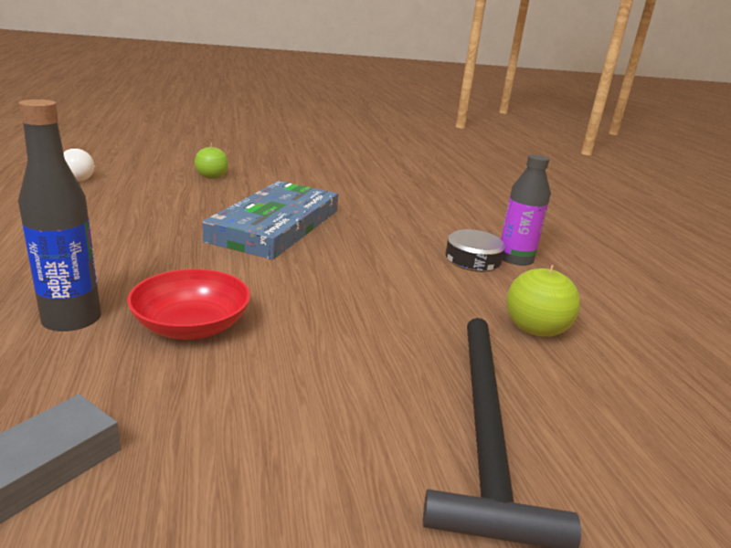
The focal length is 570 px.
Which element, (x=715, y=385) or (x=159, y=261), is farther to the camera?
(x=159, y=261)

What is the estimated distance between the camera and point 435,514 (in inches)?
16.24

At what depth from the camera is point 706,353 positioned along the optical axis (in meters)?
0.689

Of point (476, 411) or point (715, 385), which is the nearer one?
point (476, 411)

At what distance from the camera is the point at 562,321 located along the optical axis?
2.130 ft

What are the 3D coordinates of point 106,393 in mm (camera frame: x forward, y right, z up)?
(527, -238, -109)

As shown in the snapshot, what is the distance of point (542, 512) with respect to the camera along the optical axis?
1.363ft

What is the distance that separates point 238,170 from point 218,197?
6.68 inches

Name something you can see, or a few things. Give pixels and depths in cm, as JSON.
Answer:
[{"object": "bottle", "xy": [526, 213], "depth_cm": 83.2}, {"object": "can", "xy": [474, 250], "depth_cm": 81.9}, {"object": "hammer", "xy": [494, 474], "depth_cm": 44.6}, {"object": "bowl", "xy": [188, 302], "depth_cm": 67.1}]

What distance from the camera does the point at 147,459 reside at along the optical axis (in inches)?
18.12

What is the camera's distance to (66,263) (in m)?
0.576

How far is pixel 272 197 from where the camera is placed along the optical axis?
3.071 ft

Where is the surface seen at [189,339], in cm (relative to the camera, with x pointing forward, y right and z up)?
(59.8, -18.3, -6.8)

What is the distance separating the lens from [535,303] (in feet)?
2.123

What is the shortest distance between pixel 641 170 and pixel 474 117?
0.619 meters

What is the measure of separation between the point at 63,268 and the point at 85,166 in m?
0.489

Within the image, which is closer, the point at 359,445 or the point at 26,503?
the point at 26,503

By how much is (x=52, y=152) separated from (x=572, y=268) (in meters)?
0.704
